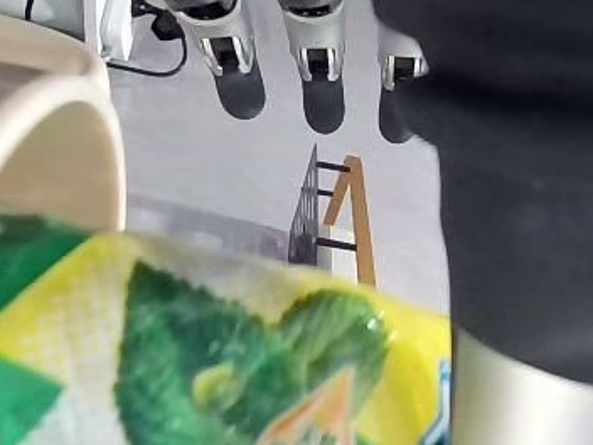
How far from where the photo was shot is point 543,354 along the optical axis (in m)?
0.064

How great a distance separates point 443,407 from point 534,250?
0.219 ft

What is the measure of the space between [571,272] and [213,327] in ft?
0.191

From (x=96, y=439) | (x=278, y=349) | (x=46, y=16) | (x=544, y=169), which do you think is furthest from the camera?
(x=46, y=16)

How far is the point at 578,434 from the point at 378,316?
0.207 feet

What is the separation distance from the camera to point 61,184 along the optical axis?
148 millimetres

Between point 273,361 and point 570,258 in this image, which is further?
point 273,361

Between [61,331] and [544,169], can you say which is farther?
[61,331]

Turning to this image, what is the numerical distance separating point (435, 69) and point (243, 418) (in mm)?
63

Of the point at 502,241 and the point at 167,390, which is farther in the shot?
the point at 167,390

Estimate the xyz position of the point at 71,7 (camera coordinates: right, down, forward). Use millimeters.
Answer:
(-282, -274, 678)

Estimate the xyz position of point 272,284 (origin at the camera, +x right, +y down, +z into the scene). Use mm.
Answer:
(-5, 12, 106)

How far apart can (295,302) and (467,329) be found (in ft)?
0.147

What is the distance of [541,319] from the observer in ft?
0.203

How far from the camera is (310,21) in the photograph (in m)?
0.136

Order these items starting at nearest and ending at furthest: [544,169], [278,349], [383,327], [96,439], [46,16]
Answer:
[544,169] < [96,439] < [278,349] < [383,327] < [46,16]

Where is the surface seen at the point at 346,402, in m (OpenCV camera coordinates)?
(0.011, 0.037, 0.109)

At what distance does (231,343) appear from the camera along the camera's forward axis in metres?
0.092

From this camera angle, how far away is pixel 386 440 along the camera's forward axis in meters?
0.107

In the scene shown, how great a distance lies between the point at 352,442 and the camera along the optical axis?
0.344 ft

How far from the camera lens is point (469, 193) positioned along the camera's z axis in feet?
0.207

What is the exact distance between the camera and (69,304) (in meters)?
0.085
